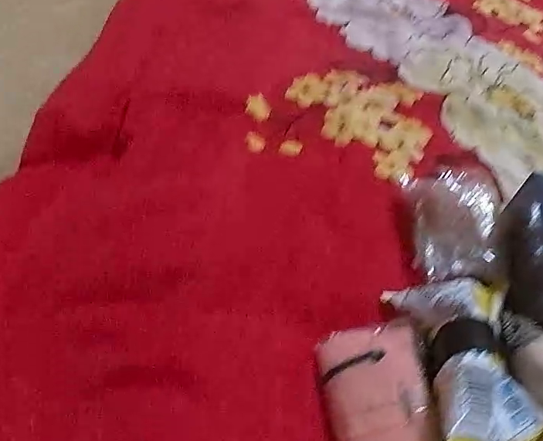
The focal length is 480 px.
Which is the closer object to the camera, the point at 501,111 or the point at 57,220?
the point at 57,220

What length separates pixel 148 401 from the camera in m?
0.190

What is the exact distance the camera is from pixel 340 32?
1.219 ft

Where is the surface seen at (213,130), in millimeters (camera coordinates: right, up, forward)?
(-35, 53, 276)

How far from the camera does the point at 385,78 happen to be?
336 millimetres

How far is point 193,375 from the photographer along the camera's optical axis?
0.647 ft

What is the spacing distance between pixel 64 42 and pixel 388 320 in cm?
31.3

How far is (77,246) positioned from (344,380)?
0.146 meters

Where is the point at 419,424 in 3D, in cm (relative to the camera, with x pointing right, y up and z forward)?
(5.9, -8.2, 17.2)

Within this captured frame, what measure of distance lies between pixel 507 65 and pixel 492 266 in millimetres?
235

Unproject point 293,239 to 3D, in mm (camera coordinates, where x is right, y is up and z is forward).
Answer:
(11, -9, 241)

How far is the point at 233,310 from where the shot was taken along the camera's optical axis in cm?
21.6

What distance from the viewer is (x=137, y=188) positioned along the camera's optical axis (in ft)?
0.815

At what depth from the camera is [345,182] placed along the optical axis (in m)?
0.266

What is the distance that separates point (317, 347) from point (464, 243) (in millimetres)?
92

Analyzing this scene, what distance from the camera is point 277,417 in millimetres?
191

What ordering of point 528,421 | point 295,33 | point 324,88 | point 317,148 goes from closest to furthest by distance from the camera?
point 528,421
point 317,148
point 324,88
point 295,33

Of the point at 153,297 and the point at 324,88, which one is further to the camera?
the point at 324,88

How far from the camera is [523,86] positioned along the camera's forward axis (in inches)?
13.92

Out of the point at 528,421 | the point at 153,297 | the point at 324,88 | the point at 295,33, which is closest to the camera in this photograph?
the point at 528,421

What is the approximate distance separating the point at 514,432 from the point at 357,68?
0.270 meters

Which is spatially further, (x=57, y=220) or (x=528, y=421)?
(x=57, y=220)

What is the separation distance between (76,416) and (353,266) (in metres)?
0.151
